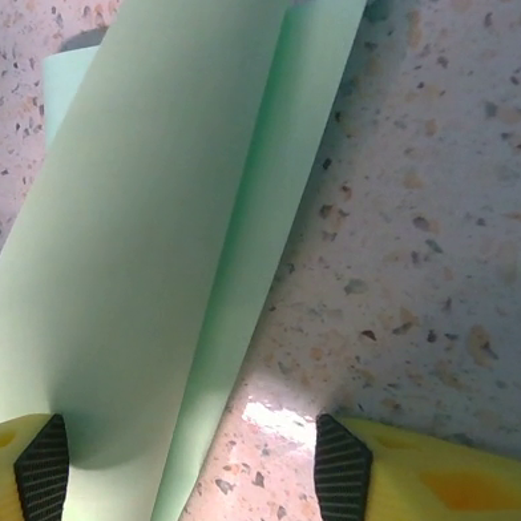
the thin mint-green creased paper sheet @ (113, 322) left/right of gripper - Left.
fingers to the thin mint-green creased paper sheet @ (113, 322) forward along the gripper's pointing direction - 9 millimeters.
